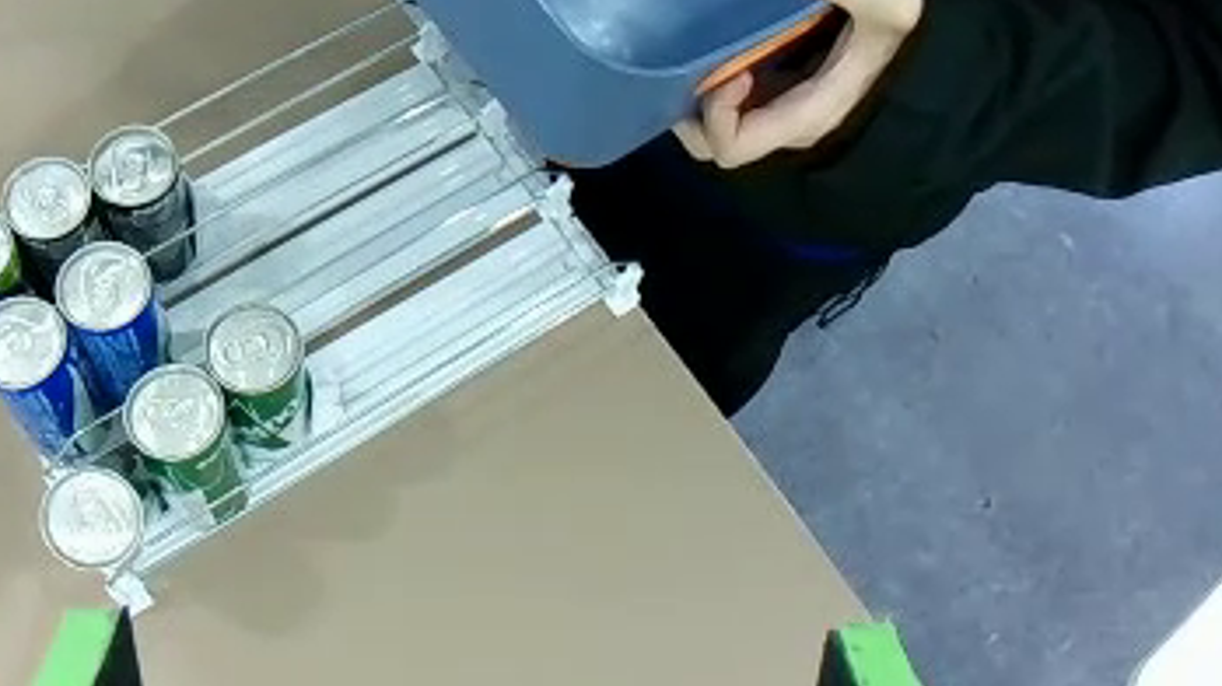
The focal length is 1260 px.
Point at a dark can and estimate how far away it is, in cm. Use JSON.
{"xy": [145, 194], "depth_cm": 69.0}
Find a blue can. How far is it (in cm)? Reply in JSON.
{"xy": [19, 344], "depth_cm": 62.9}
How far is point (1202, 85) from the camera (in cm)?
58.6
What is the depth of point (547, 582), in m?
0.740
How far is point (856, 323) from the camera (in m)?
1.830
